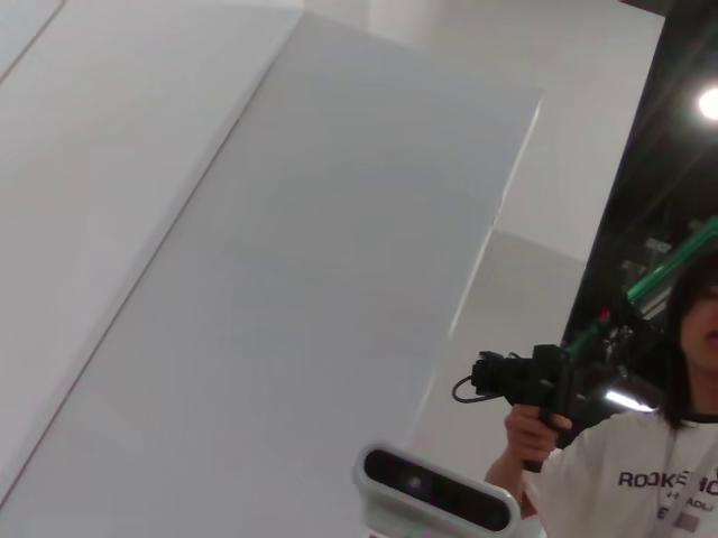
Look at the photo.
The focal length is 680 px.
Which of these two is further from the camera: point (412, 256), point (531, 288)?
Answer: Point (531, 288) is more distant.
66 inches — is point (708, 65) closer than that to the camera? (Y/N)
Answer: N
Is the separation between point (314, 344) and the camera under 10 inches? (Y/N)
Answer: N
